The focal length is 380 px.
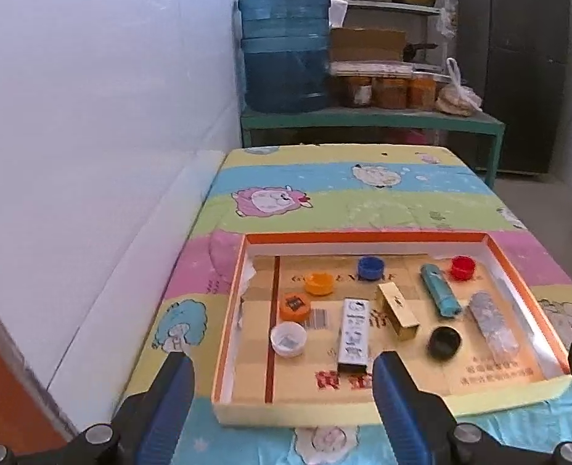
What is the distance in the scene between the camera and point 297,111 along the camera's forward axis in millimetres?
1054

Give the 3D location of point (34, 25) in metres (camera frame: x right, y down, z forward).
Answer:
(-0.160, -0.138, 0.177)

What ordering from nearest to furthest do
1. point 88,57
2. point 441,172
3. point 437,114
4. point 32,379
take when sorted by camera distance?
point 32,379 → point 88,57 → point 441,172 → point 437,114

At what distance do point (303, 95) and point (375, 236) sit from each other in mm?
732

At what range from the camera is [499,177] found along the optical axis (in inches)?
79.16

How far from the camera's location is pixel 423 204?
0.564 metres

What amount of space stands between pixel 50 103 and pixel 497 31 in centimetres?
212.2

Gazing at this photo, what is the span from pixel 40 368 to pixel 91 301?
0.078m

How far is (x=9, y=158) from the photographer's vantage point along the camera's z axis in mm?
174

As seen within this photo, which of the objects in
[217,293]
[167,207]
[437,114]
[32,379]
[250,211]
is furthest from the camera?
[437,114]

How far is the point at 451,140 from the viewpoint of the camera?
2.292 meters

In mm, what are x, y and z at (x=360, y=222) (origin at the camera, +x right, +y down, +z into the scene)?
(102, -14, 512)

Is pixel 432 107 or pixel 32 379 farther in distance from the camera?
pixel 432 107

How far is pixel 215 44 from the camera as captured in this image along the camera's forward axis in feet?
2.303

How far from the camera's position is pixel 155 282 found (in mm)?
391

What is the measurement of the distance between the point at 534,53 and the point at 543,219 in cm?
95.0

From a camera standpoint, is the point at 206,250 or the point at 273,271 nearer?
the point at 273,271

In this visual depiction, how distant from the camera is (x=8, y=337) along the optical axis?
6.56 inches

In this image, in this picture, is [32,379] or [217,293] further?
[217,293]

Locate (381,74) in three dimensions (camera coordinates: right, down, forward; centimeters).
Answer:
(28.6, -47.9, 104.5)

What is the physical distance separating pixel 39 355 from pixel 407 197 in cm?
54.2

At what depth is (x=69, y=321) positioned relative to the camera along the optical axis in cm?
23.2

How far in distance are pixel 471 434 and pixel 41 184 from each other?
0.839 ft
